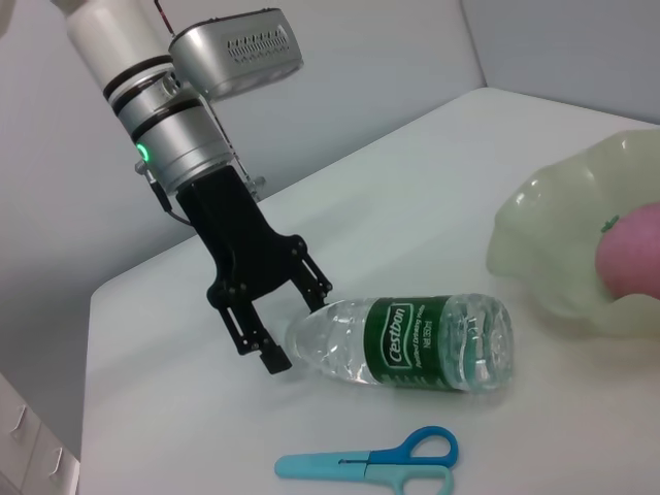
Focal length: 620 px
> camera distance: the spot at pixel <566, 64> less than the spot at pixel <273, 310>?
No.
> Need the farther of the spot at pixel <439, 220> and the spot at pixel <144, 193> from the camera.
spot at pixel <144, 193>
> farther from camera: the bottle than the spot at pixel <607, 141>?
No.
